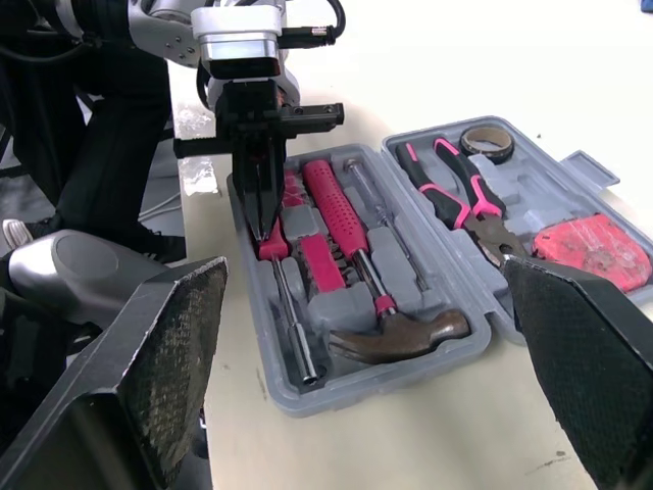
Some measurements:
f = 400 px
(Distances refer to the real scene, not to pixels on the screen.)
[request] Report the point-to-point distance between pixel (473,91) and pixel (217,237). A rough figure will do.
[reply] Around 306 millimetres.
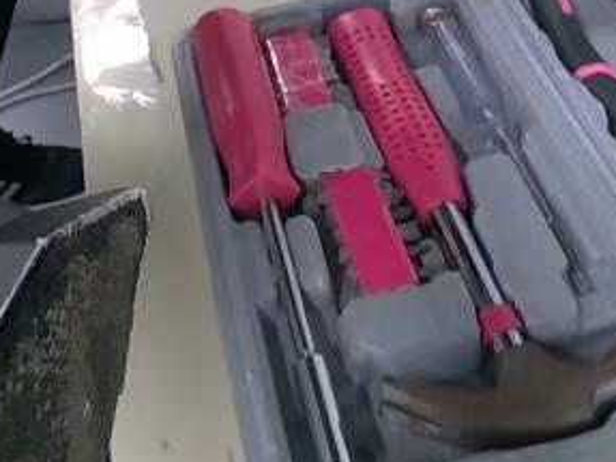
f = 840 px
[request] Report the point-to-point distance between pixel (271,54) and pixel (526,89). A rough figure will do.
[reply] Around 94 millimetres.
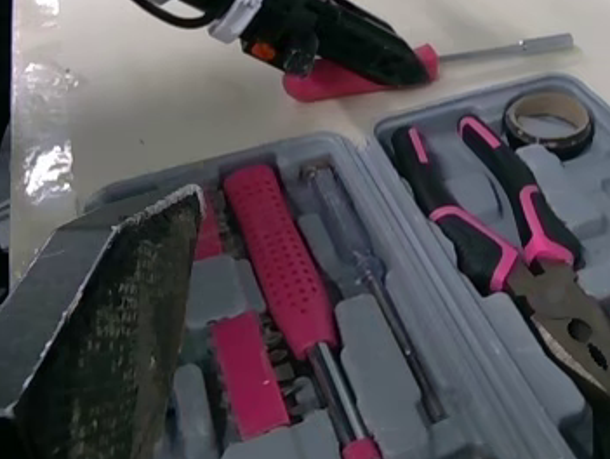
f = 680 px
[request] Report the point-to-point distance between pixel (478,106) and pixel (602,185). A rough figure will do.
[reply] Around 71 millimetres.
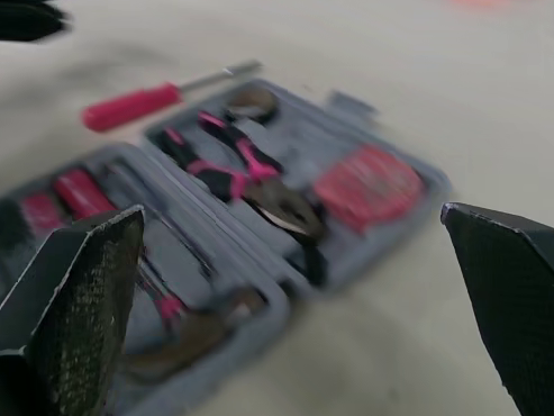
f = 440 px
[request] Report the point-to-point distance between pixel (151,80) and pixel (64,312). A rough figure will do.
[reply] Around 399 millimetres.
